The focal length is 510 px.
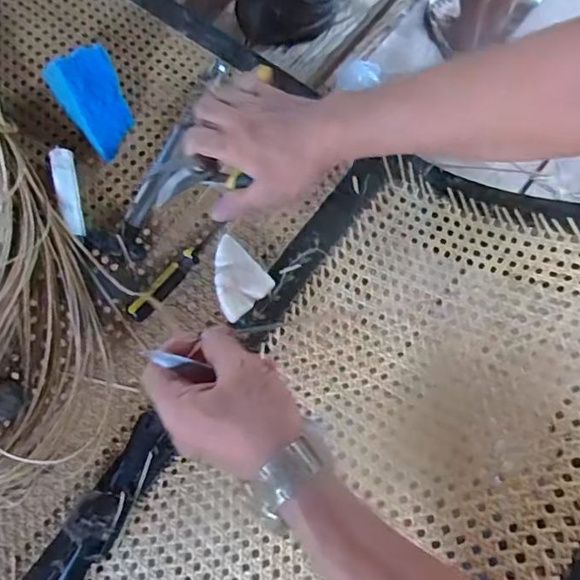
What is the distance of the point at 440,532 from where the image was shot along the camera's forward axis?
0.358m

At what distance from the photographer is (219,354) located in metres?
0.363

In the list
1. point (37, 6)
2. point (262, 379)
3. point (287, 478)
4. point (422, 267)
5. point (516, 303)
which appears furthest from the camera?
point (37, 6)

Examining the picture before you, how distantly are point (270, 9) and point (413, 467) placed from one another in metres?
1.299

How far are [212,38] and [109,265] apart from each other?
0.944ft

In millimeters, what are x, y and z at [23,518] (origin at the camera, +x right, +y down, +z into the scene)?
(-240, 206, 459)

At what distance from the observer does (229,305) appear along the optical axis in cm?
49.5

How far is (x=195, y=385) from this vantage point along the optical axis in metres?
0.347

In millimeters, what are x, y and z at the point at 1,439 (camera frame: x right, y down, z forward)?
(-256, 133, 455)

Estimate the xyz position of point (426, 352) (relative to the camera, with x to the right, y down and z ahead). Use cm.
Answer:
(11.7, 5.4, 43.7)

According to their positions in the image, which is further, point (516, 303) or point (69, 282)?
point (69, 282)

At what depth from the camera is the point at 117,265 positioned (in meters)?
0.523

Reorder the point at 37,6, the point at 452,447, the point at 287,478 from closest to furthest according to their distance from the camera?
the point at 287,478, the point at 452,447, the point at 37,6

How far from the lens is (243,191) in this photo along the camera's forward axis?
1.570 ft

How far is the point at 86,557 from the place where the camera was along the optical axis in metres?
0.444

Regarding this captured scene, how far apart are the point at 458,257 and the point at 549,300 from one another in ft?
0.311

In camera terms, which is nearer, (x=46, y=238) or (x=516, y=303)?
(x=516, y=303)

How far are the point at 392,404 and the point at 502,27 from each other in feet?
4.601

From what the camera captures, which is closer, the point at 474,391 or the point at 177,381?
the point at 177,381

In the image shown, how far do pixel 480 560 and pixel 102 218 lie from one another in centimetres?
46.0

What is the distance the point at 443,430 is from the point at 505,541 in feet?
0.285

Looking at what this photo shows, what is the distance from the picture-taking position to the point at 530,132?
1.055 ft

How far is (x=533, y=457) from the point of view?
0.360 m
